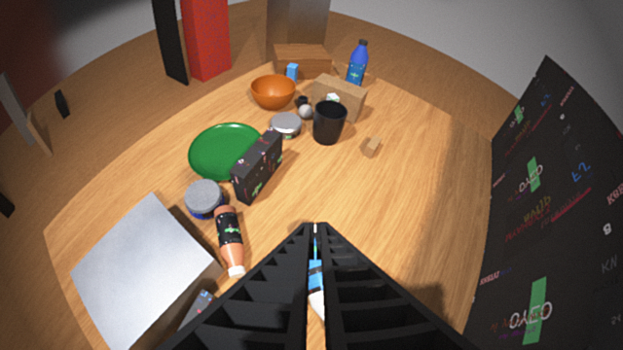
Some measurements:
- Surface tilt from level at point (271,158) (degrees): 90
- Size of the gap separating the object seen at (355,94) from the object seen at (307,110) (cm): 3.7
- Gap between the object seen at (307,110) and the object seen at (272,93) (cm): 3.5
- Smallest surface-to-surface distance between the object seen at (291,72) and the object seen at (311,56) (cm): 1.1
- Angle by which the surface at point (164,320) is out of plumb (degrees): 0
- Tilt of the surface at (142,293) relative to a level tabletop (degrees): 0
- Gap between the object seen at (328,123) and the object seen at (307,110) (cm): 3.6
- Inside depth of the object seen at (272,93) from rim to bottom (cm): 6.5
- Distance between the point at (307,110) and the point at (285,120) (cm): 7.4
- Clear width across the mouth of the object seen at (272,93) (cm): 13.2
